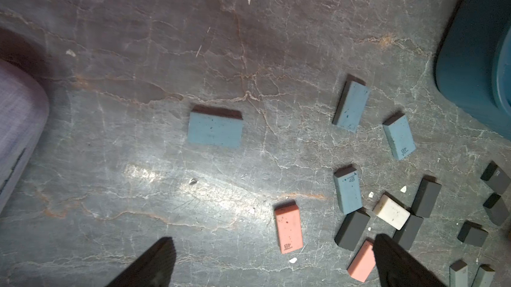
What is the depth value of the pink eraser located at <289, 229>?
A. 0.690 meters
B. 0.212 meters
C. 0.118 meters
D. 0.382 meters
B. 0.212 meters
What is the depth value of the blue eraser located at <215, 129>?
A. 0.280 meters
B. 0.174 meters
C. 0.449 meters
B. 0.174 meters
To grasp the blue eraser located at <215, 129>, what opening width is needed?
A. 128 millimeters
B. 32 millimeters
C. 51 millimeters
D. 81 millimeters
B. 32 millimeters
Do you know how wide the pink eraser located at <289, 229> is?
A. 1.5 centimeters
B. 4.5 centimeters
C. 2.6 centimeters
C. 2.6 centimeters
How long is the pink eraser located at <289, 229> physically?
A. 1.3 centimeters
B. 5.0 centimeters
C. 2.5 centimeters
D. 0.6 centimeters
B. 5.0 centimeters
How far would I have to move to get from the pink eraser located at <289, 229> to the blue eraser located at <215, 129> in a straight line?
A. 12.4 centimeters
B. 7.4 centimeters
A. 12.4 centimeters
